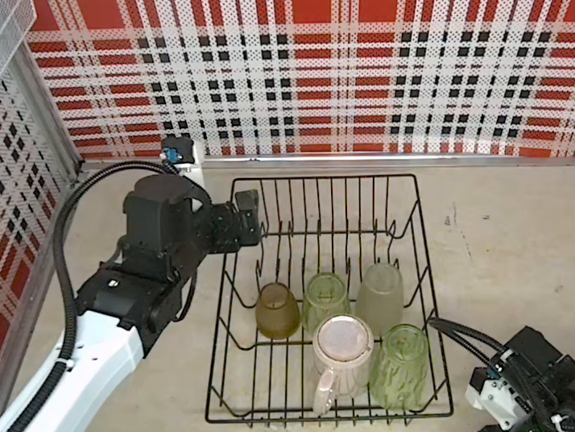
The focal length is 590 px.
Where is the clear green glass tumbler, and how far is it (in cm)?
(401, 363), 78.6 cm
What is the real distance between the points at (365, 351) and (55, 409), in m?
0.435
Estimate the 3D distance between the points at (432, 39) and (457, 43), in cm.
4.8
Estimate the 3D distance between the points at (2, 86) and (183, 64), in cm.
31.6
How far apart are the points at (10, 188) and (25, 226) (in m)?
0.089
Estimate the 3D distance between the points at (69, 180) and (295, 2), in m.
0.627
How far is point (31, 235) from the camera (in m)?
1.137
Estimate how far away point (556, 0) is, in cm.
100.5
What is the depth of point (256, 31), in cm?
105.4
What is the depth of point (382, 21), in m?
1.038
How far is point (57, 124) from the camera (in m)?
1.176
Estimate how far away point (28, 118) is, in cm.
111.8
